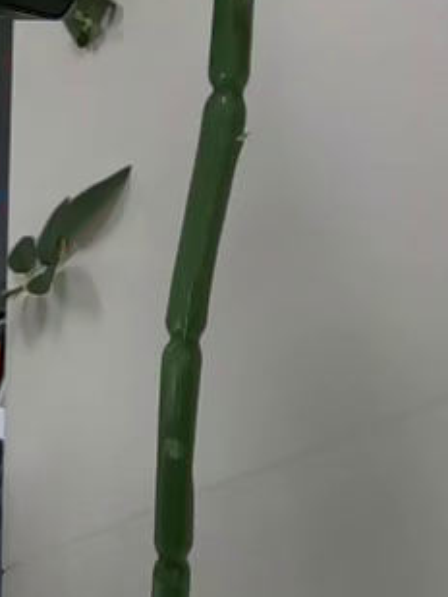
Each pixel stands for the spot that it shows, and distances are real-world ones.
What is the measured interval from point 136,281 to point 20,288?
0.116 meters

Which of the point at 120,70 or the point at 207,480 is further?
the point at 120,70

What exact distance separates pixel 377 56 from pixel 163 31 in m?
0.224

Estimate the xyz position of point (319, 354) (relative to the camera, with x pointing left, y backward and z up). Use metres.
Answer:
(-0.052, -0.428, -0.030)

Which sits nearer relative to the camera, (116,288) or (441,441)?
(441,441)

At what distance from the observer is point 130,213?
56.4 centimetres

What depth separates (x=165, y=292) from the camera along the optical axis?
512 mm

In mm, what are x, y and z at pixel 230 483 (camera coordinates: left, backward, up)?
(-3, -433, -100)

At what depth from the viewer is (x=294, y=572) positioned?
394 millimetres

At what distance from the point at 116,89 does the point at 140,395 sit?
0.916ft

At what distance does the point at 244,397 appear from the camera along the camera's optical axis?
447 mm

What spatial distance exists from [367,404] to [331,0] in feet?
0.959

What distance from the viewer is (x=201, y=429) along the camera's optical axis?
1.497 feet

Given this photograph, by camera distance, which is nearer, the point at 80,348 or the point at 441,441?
the point at 441,441

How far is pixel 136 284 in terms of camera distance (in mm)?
532

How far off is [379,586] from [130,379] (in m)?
0.204

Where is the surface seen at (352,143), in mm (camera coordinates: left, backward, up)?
(-80, -465, 96)

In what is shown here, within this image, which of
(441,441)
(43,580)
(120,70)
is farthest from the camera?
(120,70)

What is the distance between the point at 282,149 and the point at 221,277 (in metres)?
0.094

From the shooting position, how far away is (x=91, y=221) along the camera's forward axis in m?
0.588

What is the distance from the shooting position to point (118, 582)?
453mm

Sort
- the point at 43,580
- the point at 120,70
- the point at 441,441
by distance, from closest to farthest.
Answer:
1. the point at 441,441
2. the point at 43,580
3. the point at 120,70

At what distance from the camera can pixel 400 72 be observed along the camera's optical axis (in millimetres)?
464
